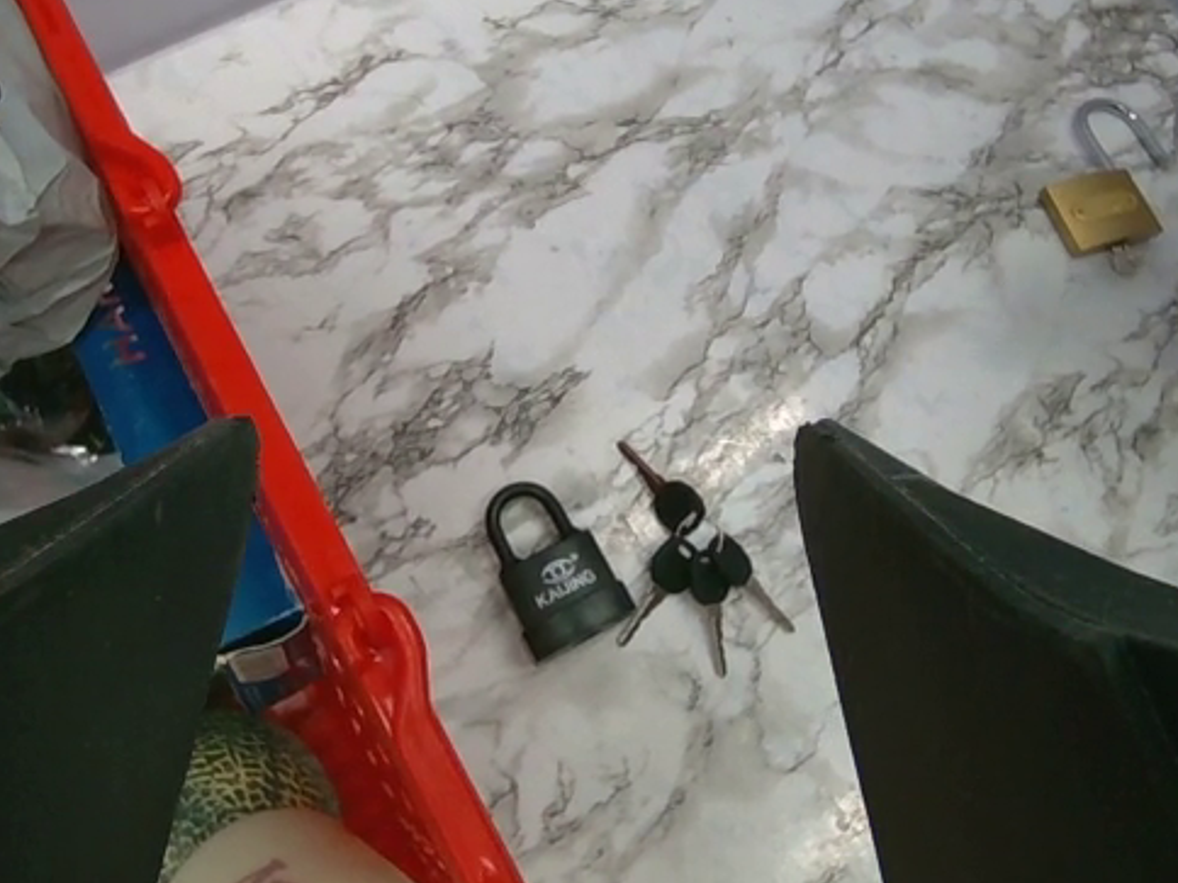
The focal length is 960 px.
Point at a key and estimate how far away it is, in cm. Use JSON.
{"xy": [728, 553], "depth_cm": 50.4}
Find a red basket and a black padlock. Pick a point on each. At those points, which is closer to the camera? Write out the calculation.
Red basket: at (446, 852), depth ≈ 23.5 cm
Black padlock: at (565, 592), depth ≈ 47.2 cm
Comparison: 23.5 < 47.2
Closer to the camera: red basket
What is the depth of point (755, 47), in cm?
66.5
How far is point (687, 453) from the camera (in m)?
0.536
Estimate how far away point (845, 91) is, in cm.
65.8
